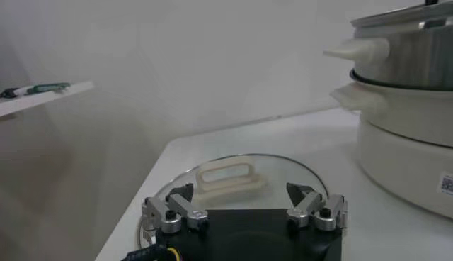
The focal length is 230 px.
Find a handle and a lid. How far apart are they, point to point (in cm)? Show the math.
Handle: at (357, 98), depth: about 27.7 cm
Lid: at (239, 181), depth: about 33.4 cm
Difference across the image: about 17.8 cm
Depth difference = 33.4 - 27.7 = 5.7 cm
Total distance = sqrt(difference across the image^2 + depth difference^2) = sqrt(17.8^2 + 5.7^2) = 18.7 cm
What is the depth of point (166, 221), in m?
0.152
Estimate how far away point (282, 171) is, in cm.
40.3
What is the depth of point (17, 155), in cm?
69.3
